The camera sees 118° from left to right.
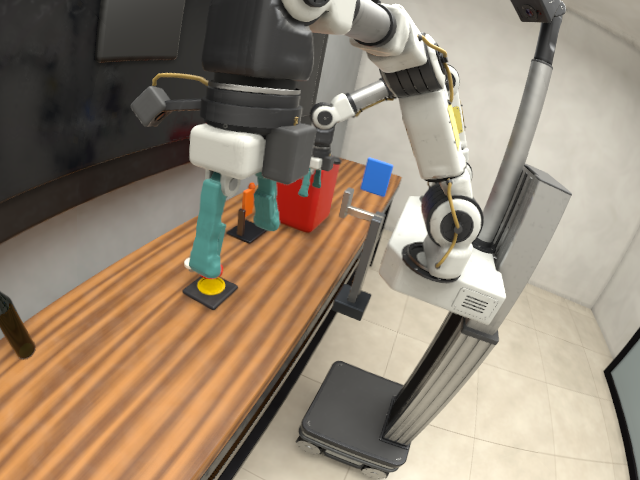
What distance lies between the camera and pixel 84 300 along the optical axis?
2.217ft

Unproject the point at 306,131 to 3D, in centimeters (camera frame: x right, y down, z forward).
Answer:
(-0.8, -6.8, 18.6)

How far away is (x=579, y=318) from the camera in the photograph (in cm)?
232.8

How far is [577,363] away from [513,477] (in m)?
1.361

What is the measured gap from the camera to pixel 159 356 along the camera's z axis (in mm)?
610

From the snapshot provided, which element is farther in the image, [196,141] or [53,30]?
[53,30]

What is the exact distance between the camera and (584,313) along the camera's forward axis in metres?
2.417

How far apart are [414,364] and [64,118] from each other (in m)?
1.941

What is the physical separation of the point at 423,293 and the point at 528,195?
12.25 inches

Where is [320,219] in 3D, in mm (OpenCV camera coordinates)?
(2, -83, 1254)

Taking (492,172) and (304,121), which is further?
(492,172)

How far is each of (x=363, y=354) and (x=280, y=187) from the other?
1.104m

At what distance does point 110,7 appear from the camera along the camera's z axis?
445 mm

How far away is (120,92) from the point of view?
23.97 inches

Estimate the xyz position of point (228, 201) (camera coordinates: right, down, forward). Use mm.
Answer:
(-409, -172, 1336)

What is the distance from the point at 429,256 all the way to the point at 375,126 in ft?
8.173

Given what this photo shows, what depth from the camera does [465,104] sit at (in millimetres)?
2353

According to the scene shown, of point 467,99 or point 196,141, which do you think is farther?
point 467,99

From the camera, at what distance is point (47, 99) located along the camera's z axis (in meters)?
0.430

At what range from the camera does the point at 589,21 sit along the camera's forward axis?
4.873 ft

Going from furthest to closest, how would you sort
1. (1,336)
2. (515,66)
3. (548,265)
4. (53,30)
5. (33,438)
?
(548,265) > (515,66) > (1,336) > (53,30) > (33,438)

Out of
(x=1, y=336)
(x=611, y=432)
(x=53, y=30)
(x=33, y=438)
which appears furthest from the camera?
(x=611, y=432)

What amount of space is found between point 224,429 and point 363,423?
0.770m
